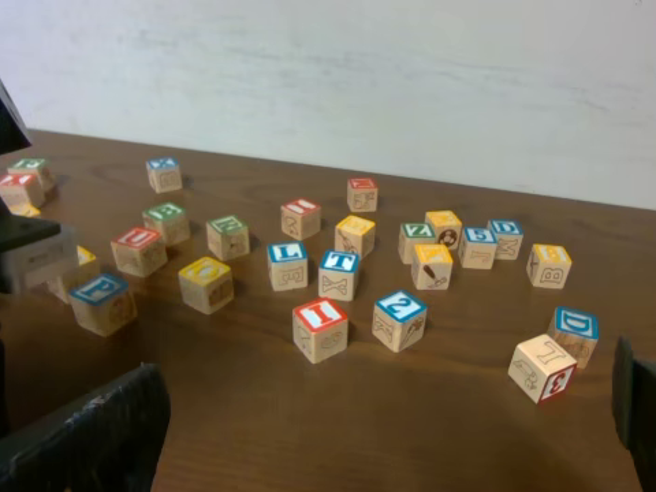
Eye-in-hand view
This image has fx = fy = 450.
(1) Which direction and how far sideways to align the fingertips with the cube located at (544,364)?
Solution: Right by 105 millimetres
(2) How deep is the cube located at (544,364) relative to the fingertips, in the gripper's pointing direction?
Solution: 166 millimetres
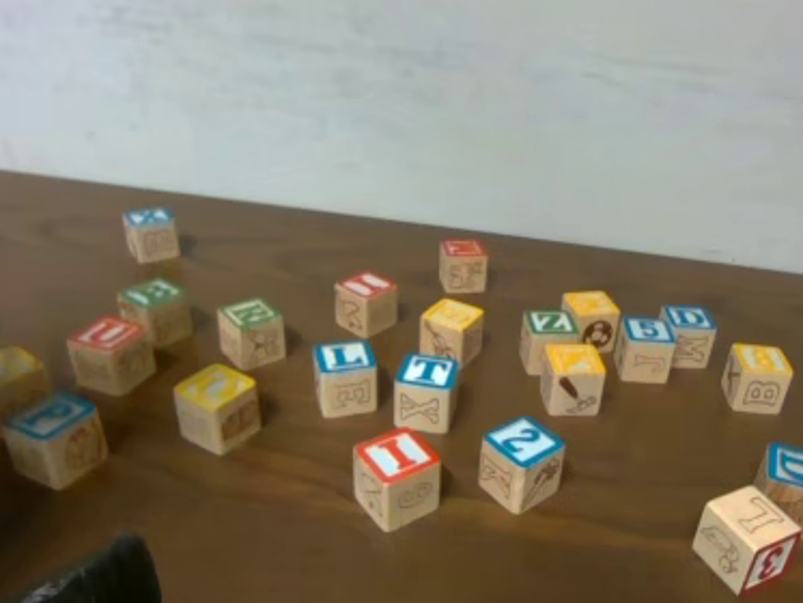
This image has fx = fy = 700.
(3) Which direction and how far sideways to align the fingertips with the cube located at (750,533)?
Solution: Right by 105 millimetres
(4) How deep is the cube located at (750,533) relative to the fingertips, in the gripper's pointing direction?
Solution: 166 millimetres
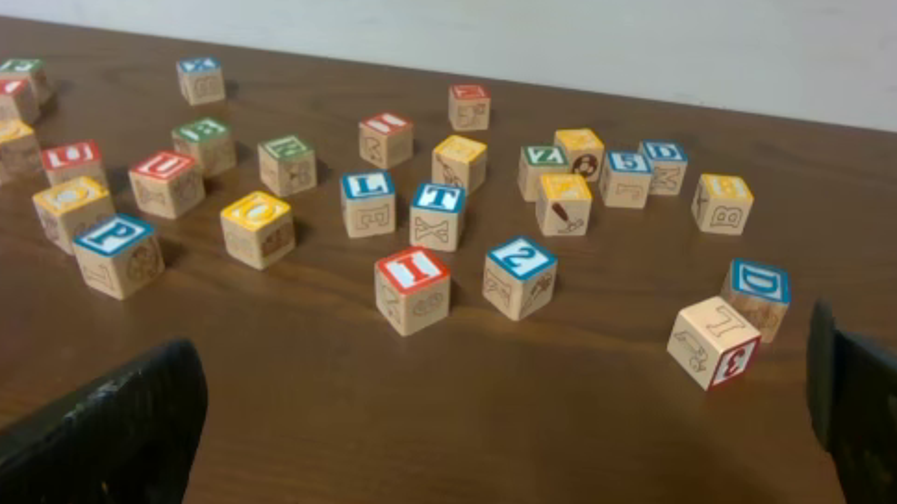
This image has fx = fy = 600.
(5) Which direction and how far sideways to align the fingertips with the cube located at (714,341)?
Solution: Right by 104 millimetres
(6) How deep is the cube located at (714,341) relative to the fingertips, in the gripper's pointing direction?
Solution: 162 millimetres
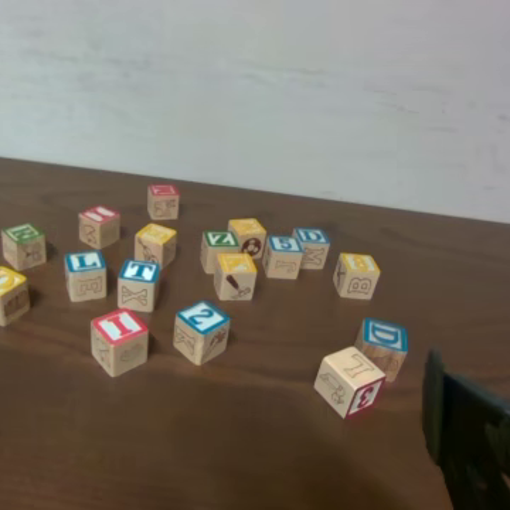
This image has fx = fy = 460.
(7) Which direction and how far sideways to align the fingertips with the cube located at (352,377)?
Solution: Right by 105 millimetres
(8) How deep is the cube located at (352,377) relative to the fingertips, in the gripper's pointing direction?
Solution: 166 millimetres
